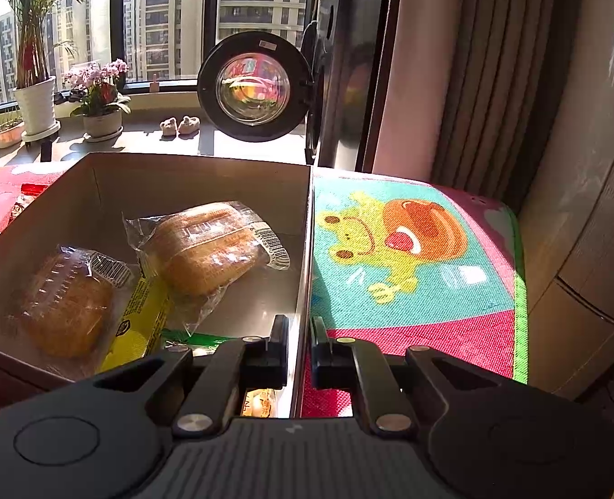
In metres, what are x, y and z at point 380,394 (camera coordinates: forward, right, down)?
(0.065, 0.016, 0.030)

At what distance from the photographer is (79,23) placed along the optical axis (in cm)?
159.9

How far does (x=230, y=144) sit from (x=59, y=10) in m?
1.780

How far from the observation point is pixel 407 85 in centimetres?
42.6

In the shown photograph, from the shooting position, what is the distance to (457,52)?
364 mm

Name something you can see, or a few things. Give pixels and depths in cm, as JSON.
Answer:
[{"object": "open grey cardboard box", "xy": [198, 181], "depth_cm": 24.4}, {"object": "wrapped bread rolls", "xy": [204, 251], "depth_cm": 19.4}]

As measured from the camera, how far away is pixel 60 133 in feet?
6.072

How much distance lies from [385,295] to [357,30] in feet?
2.011

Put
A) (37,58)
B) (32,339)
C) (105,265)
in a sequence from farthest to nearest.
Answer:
1. (37,58)
2. (105,265)
3. (32,339)

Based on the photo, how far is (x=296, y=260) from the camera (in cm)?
24.8

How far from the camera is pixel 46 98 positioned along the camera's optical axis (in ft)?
5.182

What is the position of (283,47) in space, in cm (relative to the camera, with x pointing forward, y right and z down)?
(118.8, -8.8, -81.2)

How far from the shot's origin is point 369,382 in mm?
72

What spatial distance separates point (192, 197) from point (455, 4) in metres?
0.403

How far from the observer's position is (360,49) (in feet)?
1.891

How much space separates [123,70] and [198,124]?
63.6cm

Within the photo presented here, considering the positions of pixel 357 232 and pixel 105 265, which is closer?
pixel 105 265

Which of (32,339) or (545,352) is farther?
(545,352)
